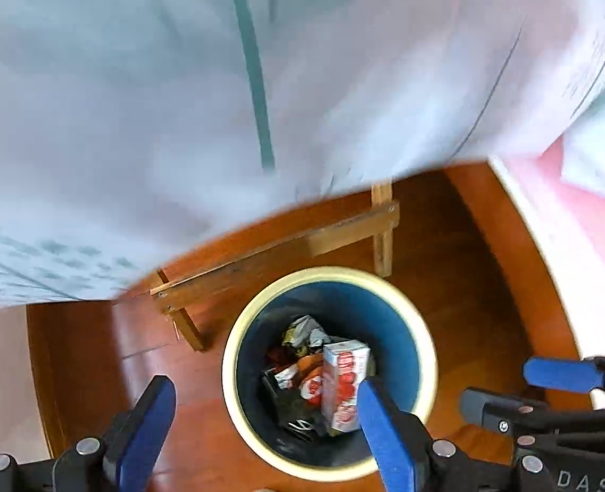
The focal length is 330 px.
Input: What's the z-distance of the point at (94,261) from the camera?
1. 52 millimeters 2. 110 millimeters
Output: 2
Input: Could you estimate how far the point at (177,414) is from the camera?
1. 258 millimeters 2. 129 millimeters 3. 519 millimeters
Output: 3
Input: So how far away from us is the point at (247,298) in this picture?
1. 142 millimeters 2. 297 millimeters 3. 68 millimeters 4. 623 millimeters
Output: 4
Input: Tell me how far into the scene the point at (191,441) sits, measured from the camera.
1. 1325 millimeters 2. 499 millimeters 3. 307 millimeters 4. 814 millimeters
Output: 2
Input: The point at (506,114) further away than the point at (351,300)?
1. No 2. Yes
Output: 1
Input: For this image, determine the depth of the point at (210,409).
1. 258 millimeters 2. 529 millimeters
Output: 2
